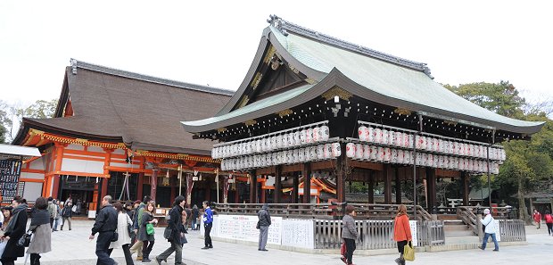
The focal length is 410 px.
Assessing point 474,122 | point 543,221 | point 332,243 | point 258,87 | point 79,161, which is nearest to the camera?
point 332,243

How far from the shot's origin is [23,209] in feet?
28.1

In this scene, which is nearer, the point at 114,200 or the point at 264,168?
the point at 264,168

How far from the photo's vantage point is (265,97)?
20.8 meters

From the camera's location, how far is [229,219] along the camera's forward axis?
1783cm

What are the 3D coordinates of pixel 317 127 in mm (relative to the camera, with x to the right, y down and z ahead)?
(1521, -196, 15156)

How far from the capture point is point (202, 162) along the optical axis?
2769 cm

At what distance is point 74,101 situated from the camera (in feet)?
93.7

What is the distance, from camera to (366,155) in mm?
15047

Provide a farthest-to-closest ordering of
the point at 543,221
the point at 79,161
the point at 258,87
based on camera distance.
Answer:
the point at 543,221
the point at 79,161
the point at 258,87

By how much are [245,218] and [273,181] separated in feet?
48.3

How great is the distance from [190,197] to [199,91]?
550 inches

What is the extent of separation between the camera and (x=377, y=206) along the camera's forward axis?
15039 mm

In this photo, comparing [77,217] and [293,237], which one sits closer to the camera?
[293,237]

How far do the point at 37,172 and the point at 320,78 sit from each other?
21926 mm

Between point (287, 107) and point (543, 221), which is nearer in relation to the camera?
point (287, 107)

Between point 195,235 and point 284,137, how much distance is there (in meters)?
7.89

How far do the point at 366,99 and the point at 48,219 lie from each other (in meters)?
10.1

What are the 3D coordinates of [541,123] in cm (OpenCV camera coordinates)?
(1282, -43, 1997)

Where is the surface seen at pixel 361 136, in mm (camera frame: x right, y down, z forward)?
(2994, 125, 14531)

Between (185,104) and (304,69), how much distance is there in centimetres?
2044

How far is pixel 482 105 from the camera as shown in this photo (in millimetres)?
39625

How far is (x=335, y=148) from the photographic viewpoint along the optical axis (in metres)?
14.4
